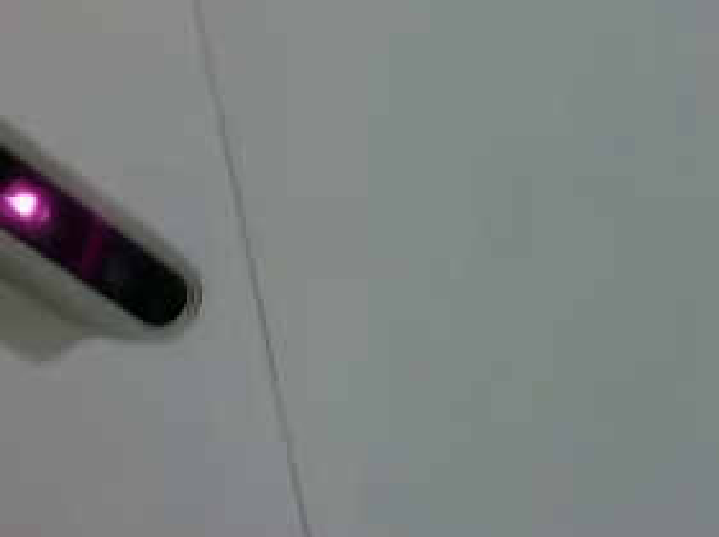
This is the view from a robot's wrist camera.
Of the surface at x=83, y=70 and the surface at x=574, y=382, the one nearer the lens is the surface at x=574, y=382.
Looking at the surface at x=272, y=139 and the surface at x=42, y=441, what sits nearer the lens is the surface at x=272, y=139.
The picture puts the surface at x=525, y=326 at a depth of 63.0cm.
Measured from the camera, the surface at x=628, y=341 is 58.4cm away.
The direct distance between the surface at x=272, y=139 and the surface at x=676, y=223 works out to 26.5cm.
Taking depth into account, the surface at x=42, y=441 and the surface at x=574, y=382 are 48.3cm apart.
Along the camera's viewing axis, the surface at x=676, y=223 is 55.9cm out.
